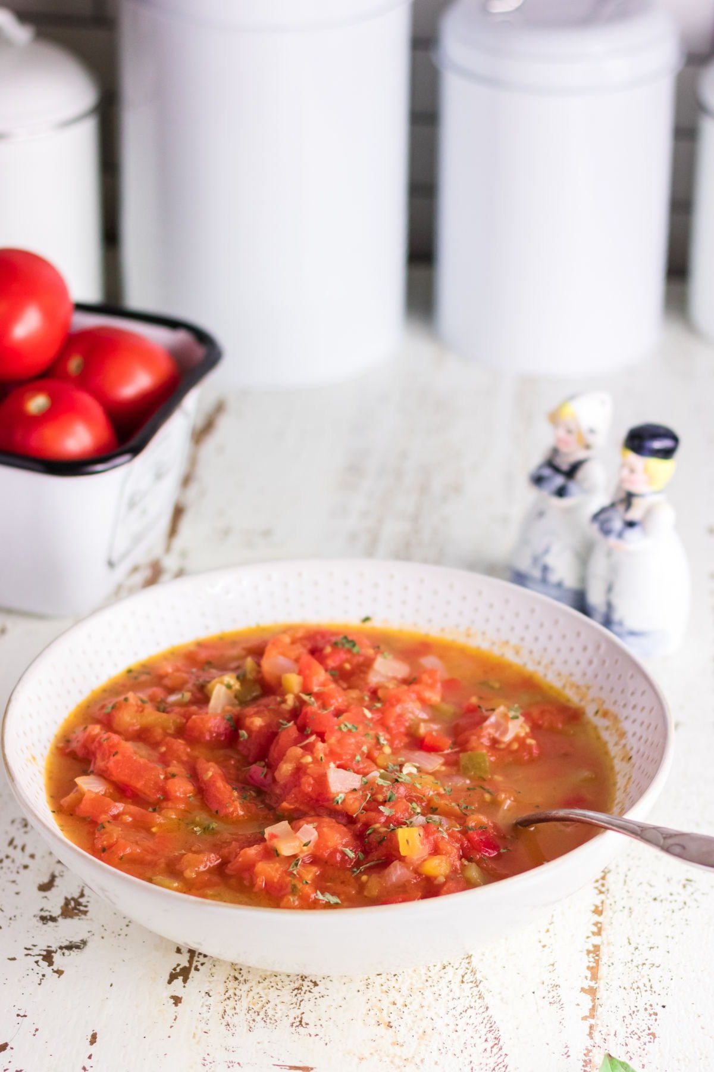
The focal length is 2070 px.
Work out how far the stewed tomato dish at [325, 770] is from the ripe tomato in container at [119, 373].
Approx. 23.6 cm

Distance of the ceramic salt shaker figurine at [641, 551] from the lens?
Approx. 74.8 cm

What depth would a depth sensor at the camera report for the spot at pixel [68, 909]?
Approx. 66.2 cm

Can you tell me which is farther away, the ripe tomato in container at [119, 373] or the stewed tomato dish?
The ripe tomato in container

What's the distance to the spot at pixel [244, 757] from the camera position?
Approx. 67.3 cm

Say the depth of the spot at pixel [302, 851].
Approx. 62.2 cm

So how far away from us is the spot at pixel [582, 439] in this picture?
Approx. 76.0 cm

